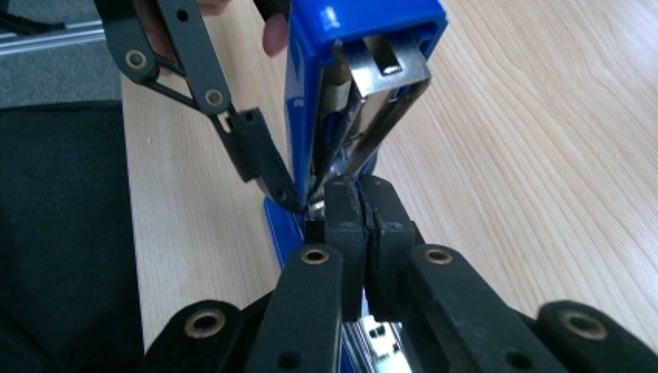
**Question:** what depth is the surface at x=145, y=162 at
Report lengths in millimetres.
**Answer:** 187 millimetres, roughly.

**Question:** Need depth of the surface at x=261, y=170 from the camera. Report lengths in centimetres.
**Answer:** Looks like 11.5 centimetres.

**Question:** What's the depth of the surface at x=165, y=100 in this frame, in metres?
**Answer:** Roughly 0.205 metres from the viewpoint.

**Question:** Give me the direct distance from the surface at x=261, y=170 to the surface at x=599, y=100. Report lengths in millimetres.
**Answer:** About 236 millimetres, straight-line.

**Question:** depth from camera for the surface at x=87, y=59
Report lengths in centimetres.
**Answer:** The depth is 100.0 centimetres.

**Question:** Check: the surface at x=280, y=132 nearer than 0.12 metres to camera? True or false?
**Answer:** false

